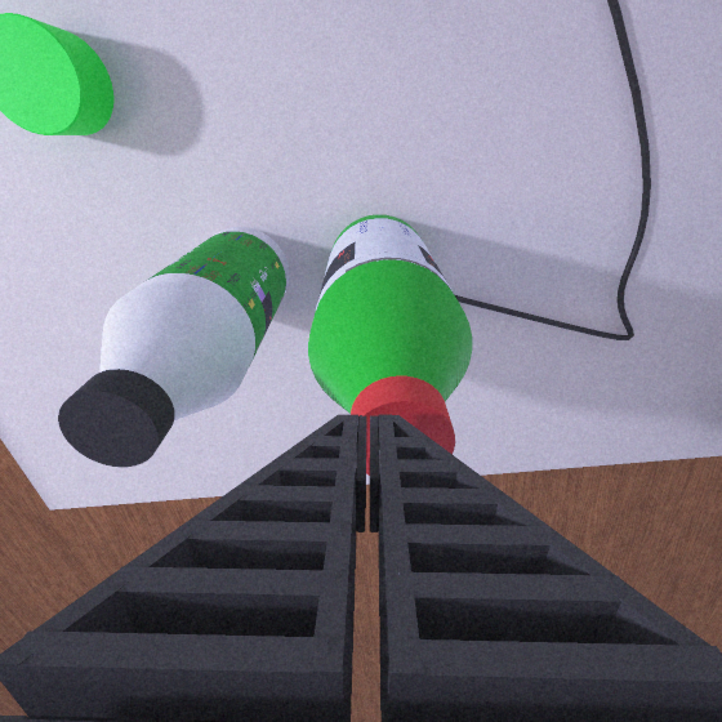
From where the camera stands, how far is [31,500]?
129.5cm

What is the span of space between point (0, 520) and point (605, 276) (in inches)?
71.51

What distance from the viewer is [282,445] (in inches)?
13.83

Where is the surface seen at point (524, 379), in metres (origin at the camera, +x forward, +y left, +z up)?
(0.319, -0.128, -0.015)

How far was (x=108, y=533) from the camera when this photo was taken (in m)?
1.369

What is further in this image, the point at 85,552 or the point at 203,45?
the point at 85,552

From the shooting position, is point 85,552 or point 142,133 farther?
point 85,552

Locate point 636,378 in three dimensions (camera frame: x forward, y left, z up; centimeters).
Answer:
(31.8, -21.6, -1.4)

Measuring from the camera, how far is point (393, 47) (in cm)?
21.8

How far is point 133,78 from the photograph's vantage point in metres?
0.225

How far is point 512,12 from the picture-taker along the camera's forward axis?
0.211m

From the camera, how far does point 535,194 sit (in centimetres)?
25.3

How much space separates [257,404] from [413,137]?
22.2 cm

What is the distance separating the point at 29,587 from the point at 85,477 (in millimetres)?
1682

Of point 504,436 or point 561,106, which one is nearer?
point 561,106

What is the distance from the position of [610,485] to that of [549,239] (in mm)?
1276

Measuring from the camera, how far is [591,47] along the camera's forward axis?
0.715 feet
